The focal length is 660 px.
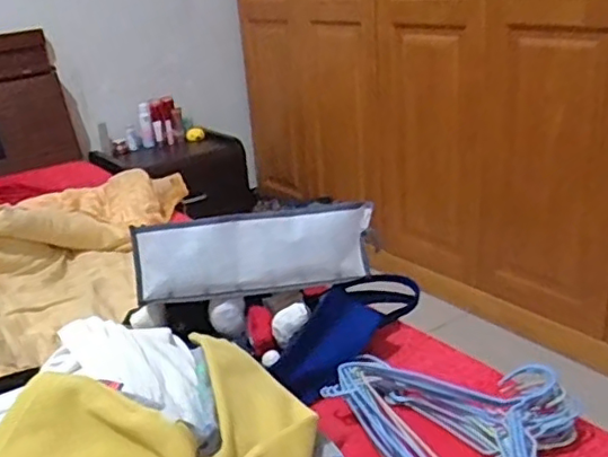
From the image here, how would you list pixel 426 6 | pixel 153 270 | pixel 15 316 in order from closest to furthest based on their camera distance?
pixel 153 270, pixel 15 316, pixel 426 6

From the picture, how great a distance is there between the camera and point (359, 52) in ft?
7.429

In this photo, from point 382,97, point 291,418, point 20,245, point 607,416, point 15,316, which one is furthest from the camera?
point 382,97

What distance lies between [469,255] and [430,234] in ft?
0.502

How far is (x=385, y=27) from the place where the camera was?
2.118 metres

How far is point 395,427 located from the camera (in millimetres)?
820

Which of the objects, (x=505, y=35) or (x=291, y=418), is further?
(x=505, y=35)

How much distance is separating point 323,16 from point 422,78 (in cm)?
52.2

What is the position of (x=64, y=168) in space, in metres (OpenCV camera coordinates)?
(-0.747, -0.187, 2.022)

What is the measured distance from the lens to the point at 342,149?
2.442 meters

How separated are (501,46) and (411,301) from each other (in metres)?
0.931

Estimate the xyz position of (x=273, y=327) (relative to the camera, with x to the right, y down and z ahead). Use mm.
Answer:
(-45, 145, 956)

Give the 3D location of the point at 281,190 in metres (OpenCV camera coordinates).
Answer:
(-0.100, -0.164, 2.855)

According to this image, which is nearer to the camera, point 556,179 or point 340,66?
point 556,179

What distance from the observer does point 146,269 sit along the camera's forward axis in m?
0.958

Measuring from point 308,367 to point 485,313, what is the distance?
1.256 m

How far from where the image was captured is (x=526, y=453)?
2.408 feet

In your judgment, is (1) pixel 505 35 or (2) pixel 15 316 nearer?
(2) pixel 15 316

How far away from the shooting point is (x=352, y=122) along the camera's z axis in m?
2.372

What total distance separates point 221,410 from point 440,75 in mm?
1607

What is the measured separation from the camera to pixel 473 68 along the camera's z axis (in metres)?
1.901

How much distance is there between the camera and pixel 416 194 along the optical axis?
2.210m

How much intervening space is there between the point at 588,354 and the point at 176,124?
1.687 meters
